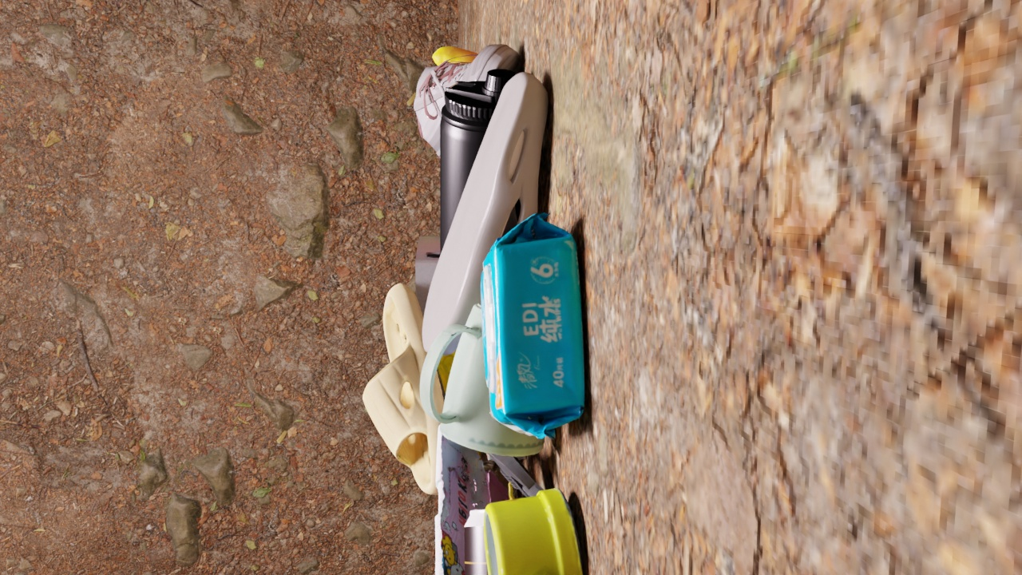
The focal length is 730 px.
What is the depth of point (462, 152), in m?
0.693
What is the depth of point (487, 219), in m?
0.608
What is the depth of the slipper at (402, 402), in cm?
83.1
